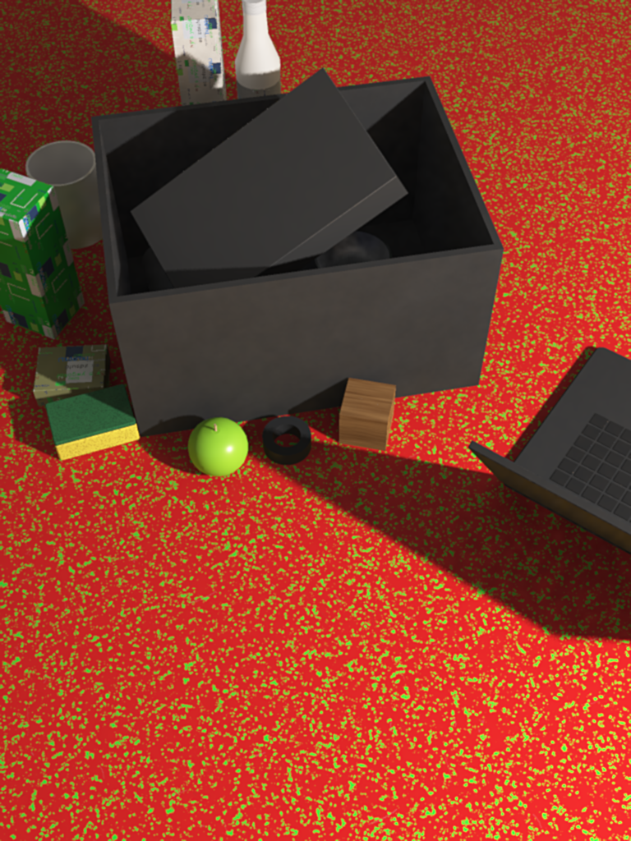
[request] I need to know if the cube at 366,414 is closer than 160 centimeters to the camera. Reply YES or NO.
[reply] YES
[request] Tell me whether the mug at 73,195 is closer to the camera than the box at 271,192. Reply YES or NO.
[reply] NO
[request] From where this photo was taken, how far away is the sponge at 91,421?
[reply] 117.0 centimeters
[request] I'd like to know the distance between the mug at 73,195 and the box at 271,192.
[reply] 34.2 centimeters
[request] I want to know how far the point at 630,340 is from the camera.
[reply] 128.3 centimeters
[request] If I'm looking through this camera, how far away is the point at 191,34?
[reply] 124.7 centimeters
[request] What's the depth to the point at 480,215?
[reply] 110.3 centimeters
